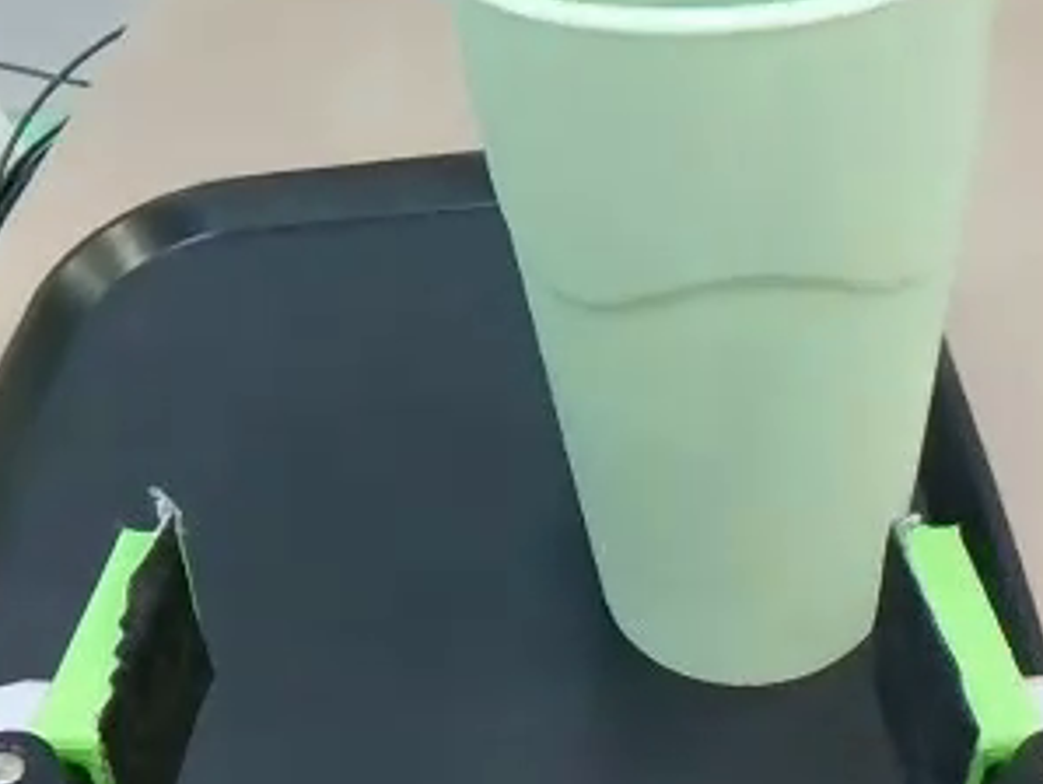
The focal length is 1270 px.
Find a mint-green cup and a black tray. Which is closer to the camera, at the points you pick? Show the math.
Mint-green cup: pixel (736, 127), depth ~ 16.0 cm
Black tray: pixel (442, 768), depth ~ 24.1 cm
Compare the depths: 16.0 < 24.1
Closer: mint-green cup
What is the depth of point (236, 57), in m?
0.53
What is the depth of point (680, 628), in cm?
24.0
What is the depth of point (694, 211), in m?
0.17
